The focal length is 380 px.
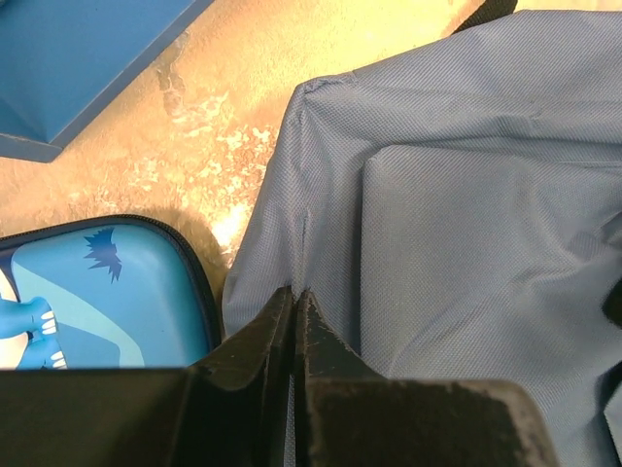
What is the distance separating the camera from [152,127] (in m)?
0.196

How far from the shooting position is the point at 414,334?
0.150 metres

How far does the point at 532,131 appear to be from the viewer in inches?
6.28

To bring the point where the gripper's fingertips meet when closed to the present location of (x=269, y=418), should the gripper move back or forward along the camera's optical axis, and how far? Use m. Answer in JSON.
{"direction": "back", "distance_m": 0.085}

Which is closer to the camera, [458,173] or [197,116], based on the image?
[458,173]

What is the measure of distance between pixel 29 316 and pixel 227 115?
129mm

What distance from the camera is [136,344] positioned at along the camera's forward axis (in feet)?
0.538

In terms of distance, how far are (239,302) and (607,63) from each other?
0.637 ft

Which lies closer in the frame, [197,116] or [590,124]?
[590,124]

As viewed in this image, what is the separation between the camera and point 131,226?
6.54 inches

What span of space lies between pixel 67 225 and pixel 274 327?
0.410 ft

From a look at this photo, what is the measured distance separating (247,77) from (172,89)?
0.039 m

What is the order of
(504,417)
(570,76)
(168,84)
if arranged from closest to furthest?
(504,417) < (570,76) < (168,84)

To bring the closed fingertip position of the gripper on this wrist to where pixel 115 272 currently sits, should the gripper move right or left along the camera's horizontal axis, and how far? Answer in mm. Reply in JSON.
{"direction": "left", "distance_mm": 78}

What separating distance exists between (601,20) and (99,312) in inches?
10.24

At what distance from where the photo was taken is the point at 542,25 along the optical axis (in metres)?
0.169

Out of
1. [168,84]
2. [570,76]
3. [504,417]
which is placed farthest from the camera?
[168,84]

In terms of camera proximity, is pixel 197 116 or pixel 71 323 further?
pixel 197 116

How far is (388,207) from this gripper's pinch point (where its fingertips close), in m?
0.051

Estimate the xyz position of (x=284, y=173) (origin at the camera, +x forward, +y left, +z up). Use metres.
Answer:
(0.144, 0.013, 0.024)

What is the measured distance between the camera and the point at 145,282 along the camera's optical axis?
0.161m

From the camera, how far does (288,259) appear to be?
14.5 centimetres

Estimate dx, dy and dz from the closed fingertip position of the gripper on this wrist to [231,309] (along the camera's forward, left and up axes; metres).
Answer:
(0.000, 0.025, -0.004)

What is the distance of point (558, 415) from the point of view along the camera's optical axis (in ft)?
0.549

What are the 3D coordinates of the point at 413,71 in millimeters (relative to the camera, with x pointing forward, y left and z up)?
(156, -40, 68)

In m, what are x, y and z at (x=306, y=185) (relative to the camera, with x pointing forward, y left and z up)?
(0.147, 0.004, 0.020)
